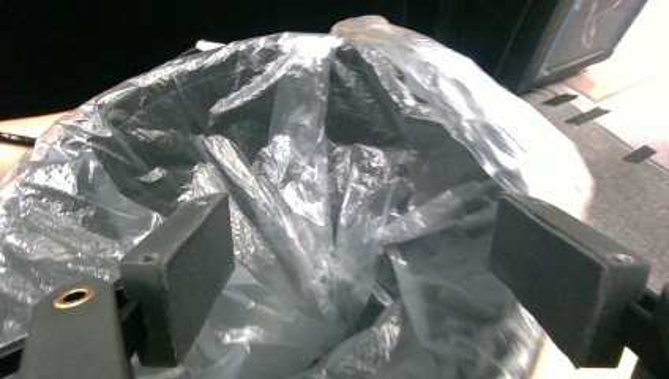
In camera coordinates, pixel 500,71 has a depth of 148.6 cm.
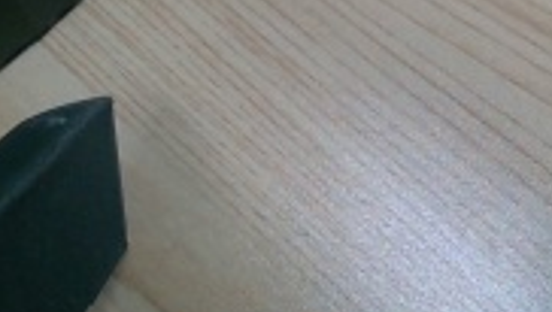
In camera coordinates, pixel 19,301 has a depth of 6.9 cm.
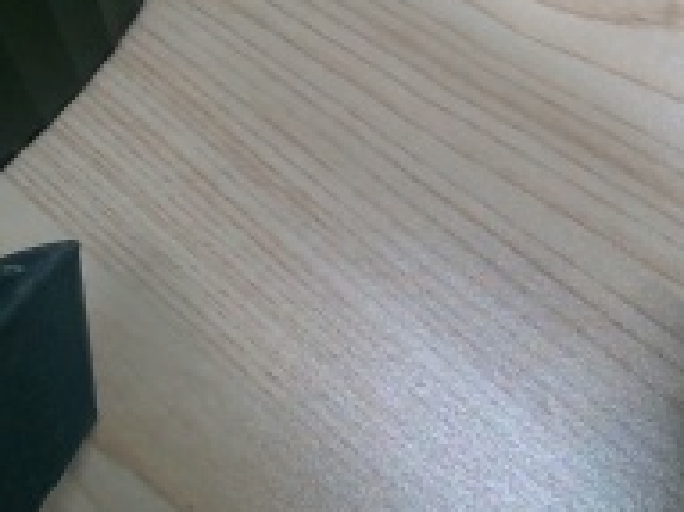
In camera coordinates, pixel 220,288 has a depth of 10.9 cm.
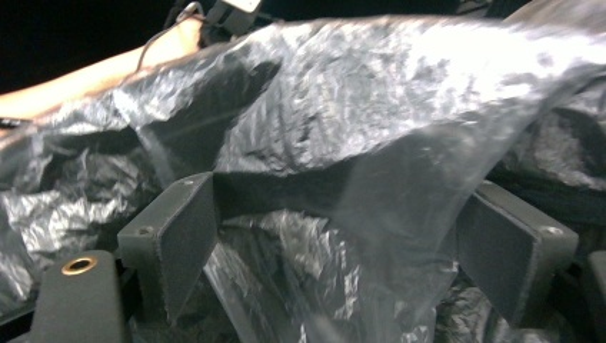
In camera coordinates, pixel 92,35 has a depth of 83.0 cm.
